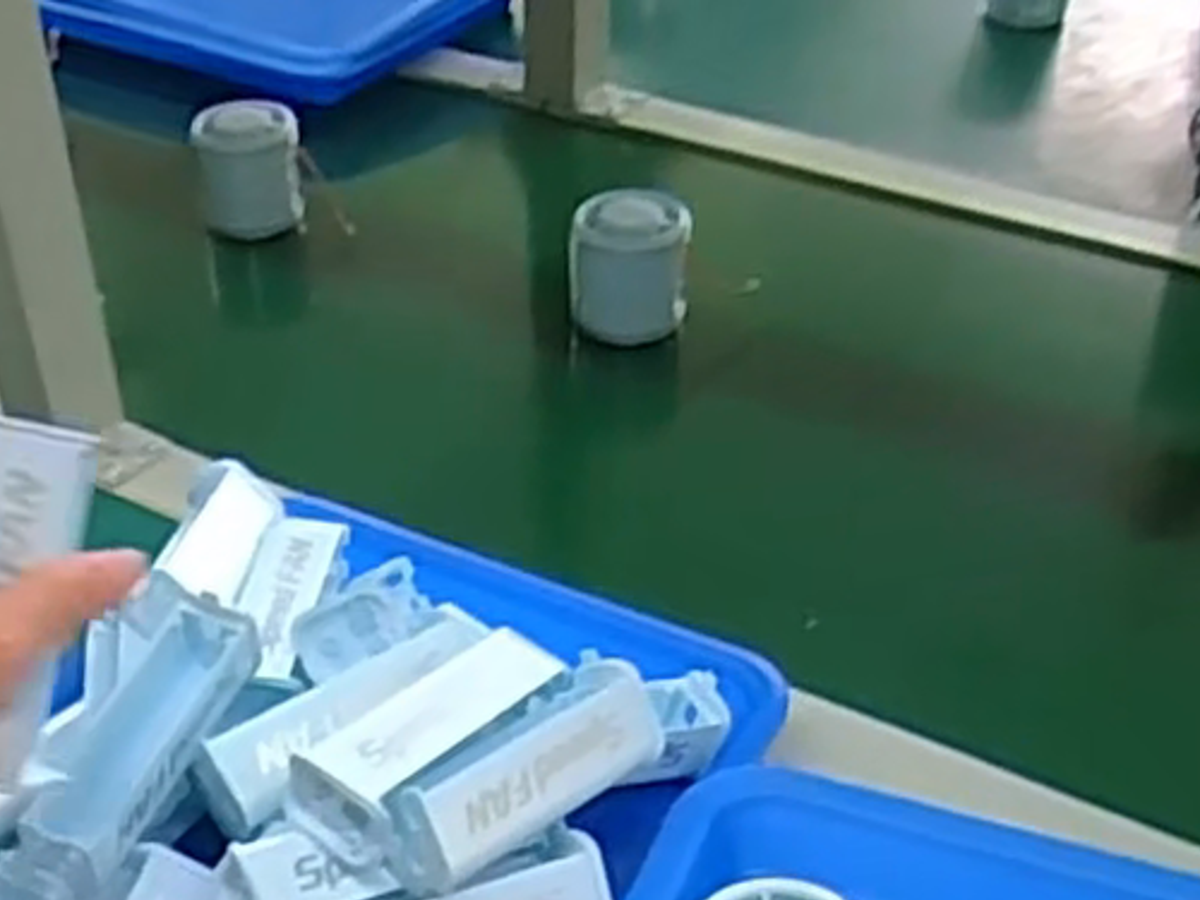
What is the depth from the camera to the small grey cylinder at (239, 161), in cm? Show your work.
Edges: (246, 99), (246, 241)
True span parallel to the image plane ≈ 8.1 cm
Span in pixels = 241 − 99 = 142 px
Focal length ≈ 1660 px
Depth = focal length × true span ÷ span in pixels = 1660 × 8.1 ÷ 142 = 94.7 cm
